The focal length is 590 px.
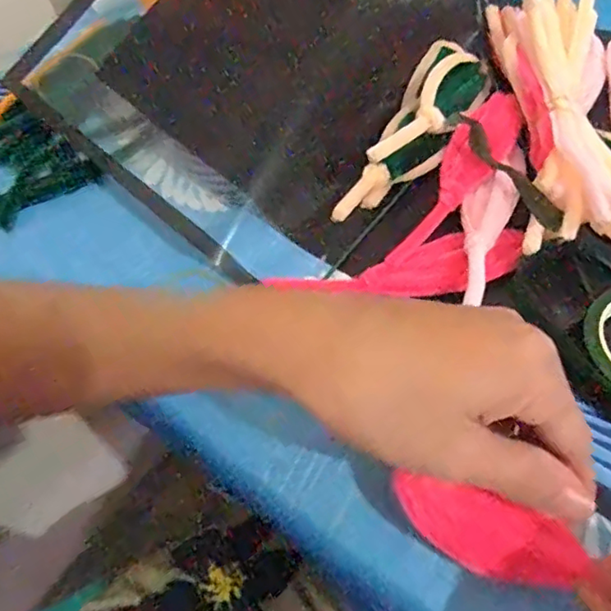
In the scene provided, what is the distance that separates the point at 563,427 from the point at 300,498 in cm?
10.7

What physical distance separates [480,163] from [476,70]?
73 mm

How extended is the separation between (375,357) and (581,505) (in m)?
0.085

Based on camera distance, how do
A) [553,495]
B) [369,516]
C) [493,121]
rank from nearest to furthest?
1. [553,495]
2. [369,516]
3. [493,121]

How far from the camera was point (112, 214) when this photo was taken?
1.039 ft

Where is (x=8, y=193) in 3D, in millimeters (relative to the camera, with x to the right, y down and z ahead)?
(-164, -63, 335)

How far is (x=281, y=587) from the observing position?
0.445 metres

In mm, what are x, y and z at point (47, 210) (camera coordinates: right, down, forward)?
(-141, -53, 331)

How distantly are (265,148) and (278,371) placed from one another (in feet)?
0.563

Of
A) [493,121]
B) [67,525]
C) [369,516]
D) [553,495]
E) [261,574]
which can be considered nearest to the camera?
[553,495]

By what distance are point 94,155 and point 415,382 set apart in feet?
0.775

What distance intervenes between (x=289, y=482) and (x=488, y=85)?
246 mm

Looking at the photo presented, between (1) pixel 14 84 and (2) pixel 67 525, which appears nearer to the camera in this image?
(1) pixel 14 84

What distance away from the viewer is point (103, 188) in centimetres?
32.4

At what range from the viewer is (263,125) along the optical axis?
0.320 m

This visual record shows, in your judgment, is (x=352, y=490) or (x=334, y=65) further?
(x=334, y=65)

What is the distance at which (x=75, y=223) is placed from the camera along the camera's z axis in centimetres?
32.4

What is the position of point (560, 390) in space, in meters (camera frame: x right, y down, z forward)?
(0.083, 0.028, 0.189)

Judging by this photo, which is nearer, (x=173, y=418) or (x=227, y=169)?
(x=173, y=418)

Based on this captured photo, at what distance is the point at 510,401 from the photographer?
182 millimetres

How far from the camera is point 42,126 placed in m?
0.340

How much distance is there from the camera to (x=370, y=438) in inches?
7.36

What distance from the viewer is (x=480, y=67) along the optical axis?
0.331 m
